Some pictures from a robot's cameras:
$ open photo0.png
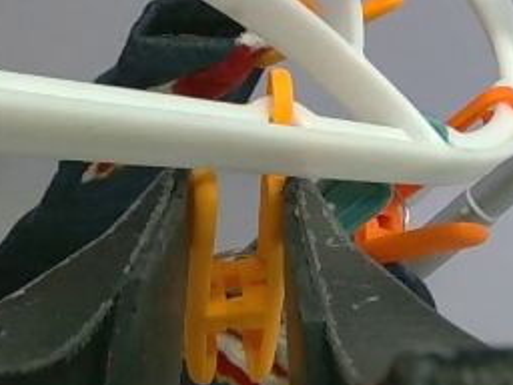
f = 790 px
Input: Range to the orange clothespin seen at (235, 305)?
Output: 16.2 cm
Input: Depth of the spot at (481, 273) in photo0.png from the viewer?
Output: 89.6 cm
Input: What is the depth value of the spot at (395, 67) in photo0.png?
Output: 71.2 cm
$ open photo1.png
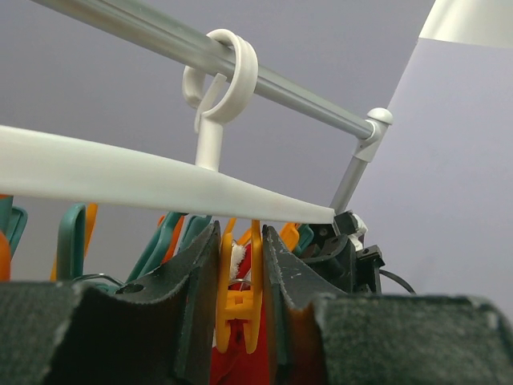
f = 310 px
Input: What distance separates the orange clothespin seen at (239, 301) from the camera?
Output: 14.4 cm
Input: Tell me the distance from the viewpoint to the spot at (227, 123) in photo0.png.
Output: 12.9 cm
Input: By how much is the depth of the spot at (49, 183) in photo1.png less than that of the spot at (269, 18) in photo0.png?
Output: 7.2 cm
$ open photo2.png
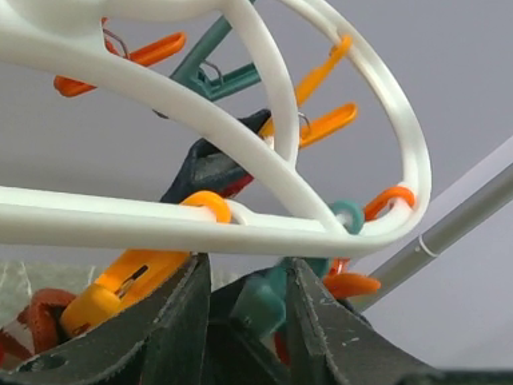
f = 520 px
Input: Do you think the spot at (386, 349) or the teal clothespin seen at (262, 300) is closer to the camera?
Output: the spot at (386, 349)
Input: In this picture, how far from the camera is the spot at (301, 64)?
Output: 57.5 cm
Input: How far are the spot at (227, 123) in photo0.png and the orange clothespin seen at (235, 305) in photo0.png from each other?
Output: 4.7 cm
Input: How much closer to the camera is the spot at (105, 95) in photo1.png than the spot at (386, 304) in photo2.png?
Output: 50.7 cm
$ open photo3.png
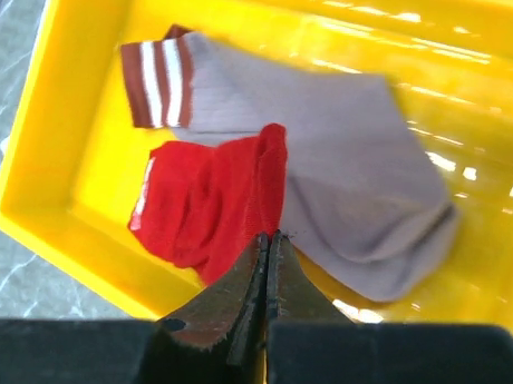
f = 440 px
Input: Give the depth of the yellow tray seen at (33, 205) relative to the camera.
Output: 38.1 cm
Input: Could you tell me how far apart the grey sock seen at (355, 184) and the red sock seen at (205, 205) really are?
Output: 10.0 cm
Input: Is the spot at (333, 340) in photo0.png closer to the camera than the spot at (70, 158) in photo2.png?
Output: yes
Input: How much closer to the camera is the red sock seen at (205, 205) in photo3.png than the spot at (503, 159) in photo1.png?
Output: 35.2 cm
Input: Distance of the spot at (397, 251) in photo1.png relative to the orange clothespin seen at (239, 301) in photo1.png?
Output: 74.8 cm
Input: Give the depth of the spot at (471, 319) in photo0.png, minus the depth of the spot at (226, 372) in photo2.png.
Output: 72.1 cm
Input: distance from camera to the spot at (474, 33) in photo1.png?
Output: 75.6 cm
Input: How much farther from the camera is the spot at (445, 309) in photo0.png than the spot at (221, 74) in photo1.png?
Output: 73.6 cm
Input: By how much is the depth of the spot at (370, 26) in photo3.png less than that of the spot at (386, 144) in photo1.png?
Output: 55.7 cm
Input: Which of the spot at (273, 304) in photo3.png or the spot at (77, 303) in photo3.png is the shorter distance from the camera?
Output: the spot at (273, 304) in photo3.png
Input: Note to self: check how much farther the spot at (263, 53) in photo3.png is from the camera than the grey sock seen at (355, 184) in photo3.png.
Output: 5.7 cm
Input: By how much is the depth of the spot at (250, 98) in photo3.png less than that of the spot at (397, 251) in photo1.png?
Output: 47.5 cm
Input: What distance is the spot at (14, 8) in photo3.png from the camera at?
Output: 46.9 cm
